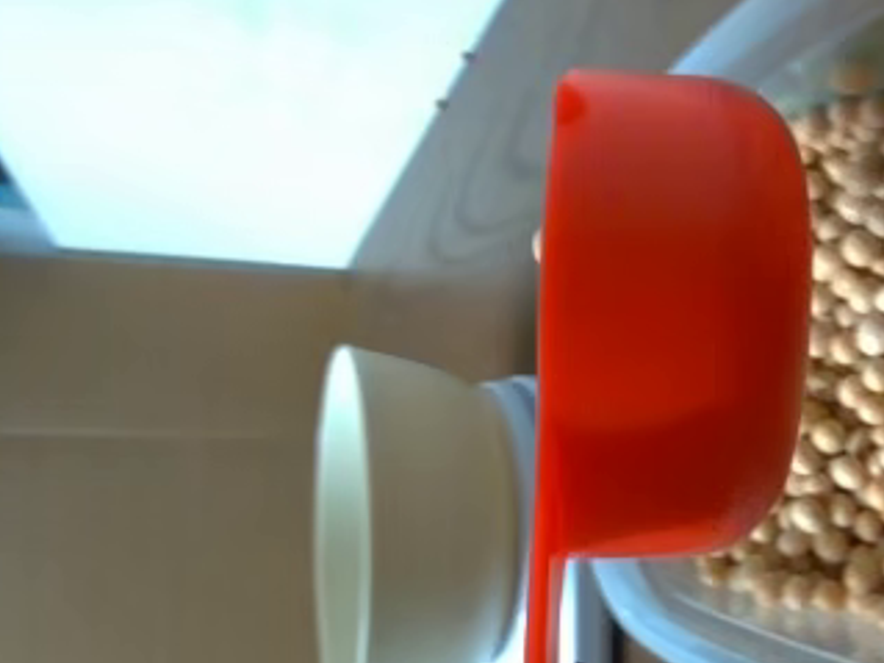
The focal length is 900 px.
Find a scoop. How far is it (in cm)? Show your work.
Position in the image: (680, 212)
Opposite edges: (537, 411), (797, 422)
Size in the image = sqrt((797 - 537)^2 + (422 - 411)^2) = 260 px
Real size ≈ 2.8 cm
Depth = focal length * real size / size in the image = 900 * 2.8 / 260 = 9.7 cm
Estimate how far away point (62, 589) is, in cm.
105.8
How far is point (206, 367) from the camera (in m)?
1.121
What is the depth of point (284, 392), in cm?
115.2
